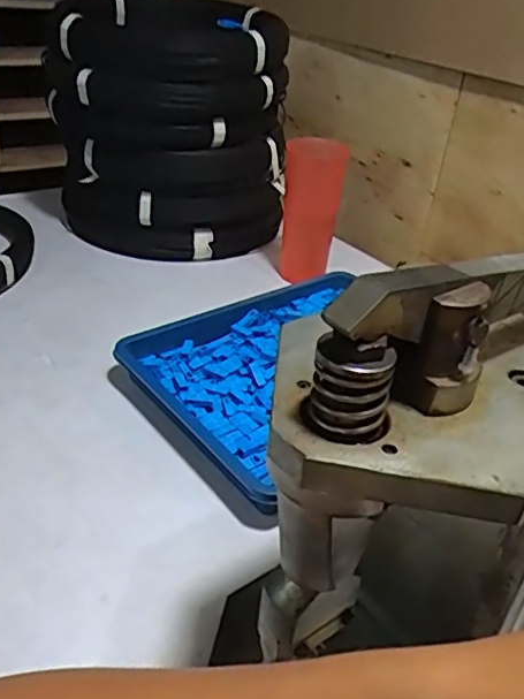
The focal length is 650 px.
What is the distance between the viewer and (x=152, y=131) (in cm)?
72.4

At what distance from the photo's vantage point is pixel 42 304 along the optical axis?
0.718 meters

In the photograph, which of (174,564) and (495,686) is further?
(174,564)

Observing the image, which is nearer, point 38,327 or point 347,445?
point 347,445

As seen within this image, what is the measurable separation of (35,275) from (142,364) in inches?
9.21

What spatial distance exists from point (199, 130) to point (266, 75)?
0.106m

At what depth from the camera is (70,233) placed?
828 millimetres

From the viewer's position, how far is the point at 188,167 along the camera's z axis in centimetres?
77.1

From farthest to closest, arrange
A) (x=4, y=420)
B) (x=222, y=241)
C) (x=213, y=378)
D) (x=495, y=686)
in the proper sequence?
(x=222, y=241) > (x=213, y=378) > (x=4, y=420) > (x=495, y=686)

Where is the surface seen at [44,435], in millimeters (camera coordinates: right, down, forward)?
(-184, 73, 545)

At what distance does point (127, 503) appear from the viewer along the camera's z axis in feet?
1.617

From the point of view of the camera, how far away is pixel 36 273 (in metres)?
0.754

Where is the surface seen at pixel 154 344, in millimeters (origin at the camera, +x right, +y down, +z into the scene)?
(-104, -5, 623)

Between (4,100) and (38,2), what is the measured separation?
261mm

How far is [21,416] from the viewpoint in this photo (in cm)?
56.3

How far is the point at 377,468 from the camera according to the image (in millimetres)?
234

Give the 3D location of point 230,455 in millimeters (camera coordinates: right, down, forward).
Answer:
(-25, 85, 523)

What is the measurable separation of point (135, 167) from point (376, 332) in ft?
1.921

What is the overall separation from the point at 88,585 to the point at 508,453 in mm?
304

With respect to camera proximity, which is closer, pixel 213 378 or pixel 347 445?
pixel 347 445

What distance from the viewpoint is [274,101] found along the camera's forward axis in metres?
0.782

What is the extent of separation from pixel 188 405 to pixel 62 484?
0.408ft

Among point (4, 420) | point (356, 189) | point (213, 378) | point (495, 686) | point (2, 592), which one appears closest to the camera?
point (495, 686)
